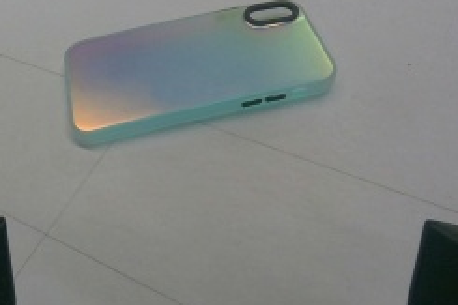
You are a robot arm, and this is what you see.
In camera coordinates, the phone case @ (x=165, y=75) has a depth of 23.6 cm.
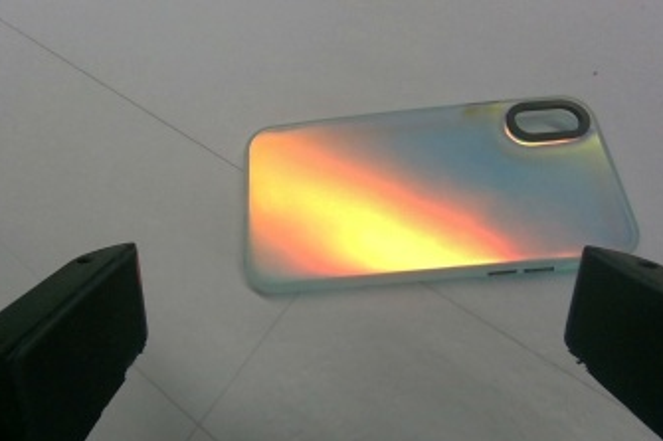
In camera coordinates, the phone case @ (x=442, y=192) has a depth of 18.1 cm.
